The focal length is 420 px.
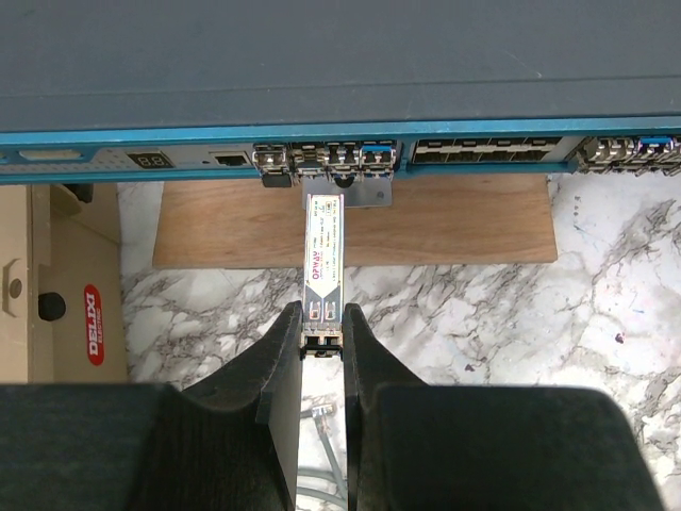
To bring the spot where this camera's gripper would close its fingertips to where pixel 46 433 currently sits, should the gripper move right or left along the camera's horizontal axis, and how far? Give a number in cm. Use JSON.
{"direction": "left", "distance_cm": 1.6}

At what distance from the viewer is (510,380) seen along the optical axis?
16.23 inches

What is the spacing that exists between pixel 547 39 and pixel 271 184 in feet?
0.412

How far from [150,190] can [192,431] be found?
52.3cm

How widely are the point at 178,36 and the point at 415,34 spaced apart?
97 mm

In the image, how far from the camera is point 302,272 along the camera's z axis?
46.2 cm

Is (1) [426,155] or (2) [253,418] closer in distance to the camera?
(2) [253,418]

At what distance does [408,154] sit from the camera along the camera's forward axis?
0.173 meters

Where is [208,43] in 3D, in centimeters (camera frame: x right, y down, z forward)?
(-5.5, -8.8, 16.8)

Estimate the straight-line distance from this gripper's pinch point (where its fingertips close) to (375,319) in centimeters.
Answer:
29.8

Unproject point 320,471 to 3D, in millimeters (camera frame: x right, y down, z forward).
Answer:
(-23, 203, 401)

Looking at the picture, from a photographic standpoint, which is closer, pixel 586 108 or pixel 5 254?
pixel 586 108

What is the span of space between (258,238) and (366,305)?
14.0cm

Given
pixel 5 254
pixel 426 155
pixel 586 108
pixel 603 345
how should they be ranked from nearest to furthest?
pixel 586 108, pixel 426 155, pixel 5 254, pixel 603 345

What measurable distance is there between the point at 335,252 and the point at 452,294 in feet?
1.063

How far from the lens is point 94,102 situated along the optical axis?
16.4 cm

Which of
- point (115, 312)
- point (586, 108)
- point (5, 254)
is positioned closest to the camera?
point (586, 108)

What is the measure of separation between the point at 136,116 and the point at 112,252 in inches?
13.90

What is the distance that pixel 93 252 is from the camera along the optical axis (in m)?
0.425

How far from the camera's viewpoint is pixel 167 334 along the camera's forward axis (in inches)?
17.93

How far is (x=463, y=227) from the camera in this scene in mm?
448

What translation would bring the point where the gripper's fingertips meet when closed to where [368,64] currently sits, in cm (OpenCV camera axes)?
(1.6, -9.6, 1.4)

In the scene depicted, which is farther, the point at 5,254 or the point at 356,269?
the point at 356,269

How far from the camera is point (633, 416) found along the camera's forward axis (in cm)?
39.3

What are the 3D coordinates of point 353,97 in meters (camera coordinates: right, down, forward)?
(0.004, -0.063, 0.160)

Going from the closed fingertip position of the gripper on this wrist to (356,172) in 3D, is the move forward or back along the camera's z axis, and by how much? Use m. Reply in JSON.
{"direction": "forward", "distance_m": 0.030}

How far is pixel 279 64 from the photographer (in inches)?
6.47
